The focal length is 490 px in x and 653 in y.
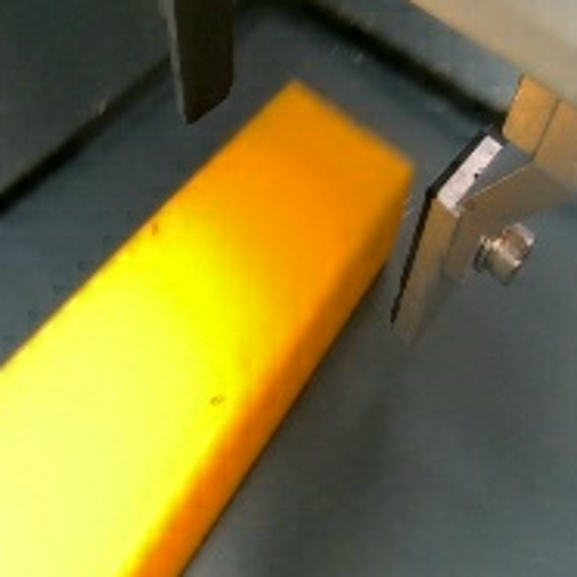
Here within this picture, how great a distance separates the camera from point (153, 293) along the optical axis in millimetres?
120

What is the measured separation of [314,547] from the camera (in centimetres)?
12.6

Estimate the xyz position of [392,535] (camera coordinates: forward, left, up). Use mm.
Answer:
(129, -27, -49)

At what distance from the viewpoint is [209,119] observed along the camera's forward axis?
0.657 ft

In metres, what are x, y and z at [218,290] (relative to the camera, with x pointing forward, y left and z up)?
(0.122, 0.018, 0.000)

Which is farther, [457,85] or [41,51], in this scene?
[457,85]

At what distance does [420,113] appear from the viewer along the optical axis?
213 mm

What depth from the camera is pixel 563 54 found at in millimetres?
60

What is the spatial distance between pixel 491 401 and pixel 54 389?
123 millimetres

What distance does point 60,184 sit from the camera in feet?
0.579

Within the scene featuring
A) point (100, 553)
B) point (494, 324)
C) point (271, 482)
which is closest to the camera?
point (100, 553)

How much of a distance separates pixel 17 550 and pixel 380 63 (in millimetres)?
203

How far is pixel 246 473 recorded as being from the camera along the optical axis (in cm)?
13.4

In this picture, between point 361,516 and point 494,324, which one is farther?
point 494,324

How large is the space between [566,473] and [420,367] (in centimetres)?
4.6

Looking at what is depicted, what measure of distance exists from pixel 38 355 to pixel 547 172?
110 mm

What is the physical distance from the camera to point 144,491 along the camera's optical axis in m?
0.098

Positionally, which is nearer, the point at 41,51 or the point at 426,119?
the point at 41,51

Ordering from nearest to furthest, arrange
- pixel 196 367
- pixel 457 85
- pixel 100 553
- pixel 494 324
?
pixel 100 553 → pixel 196 367 → pixel 494 324 → pixel 457 85

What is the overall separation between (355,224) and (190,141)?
86 mm

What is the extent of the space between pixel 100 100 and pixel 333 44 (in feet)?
0.361

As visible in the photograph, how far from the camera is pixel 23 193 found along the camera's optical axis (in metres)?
0.173

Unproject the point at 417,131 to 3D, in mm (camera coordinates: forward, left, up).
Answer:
(207, -54, 50)
